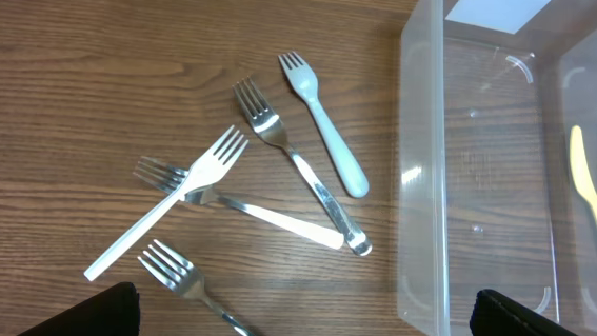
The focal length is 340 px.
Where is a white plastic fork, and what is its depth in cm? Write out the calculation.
Location: (300, 74)
Endpoints: (289, 53), (361, 196)
Apparent span = sqrt((361 - 289)^2 + (196 - 53)^2) = 160 px
Actual span: about 15.8 cm
Depth = focal length * actual span / apparent span = 340 * 15.8 / 160 = 33.6 cm
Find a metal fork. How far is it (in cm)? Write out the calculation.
Location: (262, 118)
Endpoints: (237, 84), (364, 254)
Apparent span = sqrt((364 - 237)^2 + (254 - 84)^2) = 212 px
Actual span: about 19.8 cm
Depth = focal length * actual span / apparent span = 340 * 19.8 / 212 = 31.8 cm
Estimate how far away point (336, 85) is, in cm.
34.2
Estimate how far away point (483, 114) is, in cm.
36.0
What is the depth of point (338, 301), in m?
0.295
